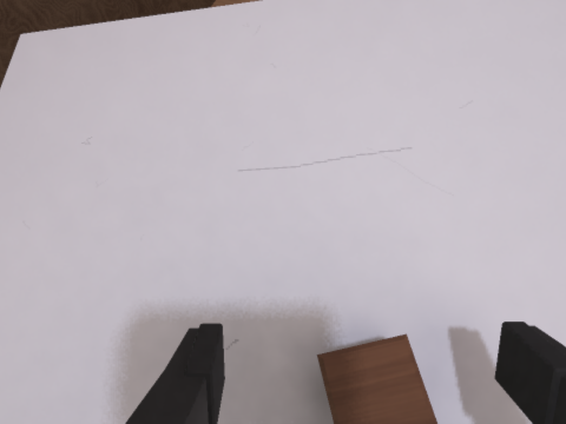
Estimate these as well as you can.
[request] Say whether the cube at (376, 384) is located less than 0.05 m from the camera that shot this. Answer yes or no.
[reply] No.
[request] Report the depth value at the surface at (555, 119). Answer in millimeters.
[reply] 168 mm.
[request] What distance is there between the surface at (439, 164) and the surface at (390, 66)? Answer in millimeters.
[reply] 55 mm.
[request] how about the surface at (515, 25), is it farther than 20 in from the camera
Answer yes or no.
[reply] No.
